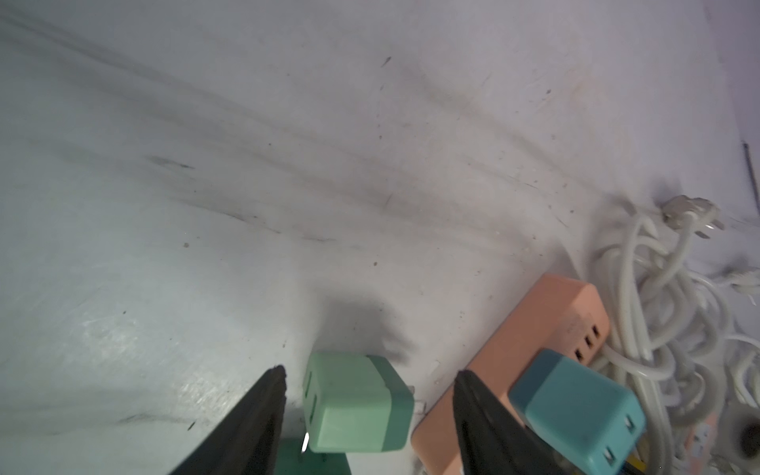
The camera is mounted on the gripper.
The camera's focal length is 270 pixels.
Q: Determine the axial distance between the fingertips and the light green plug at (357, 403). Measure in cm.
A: 1.0 cm
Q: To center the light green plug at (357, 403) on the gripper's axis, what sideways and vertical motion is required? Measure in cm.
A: left by 0.7 cm, then down by 2.6 cm
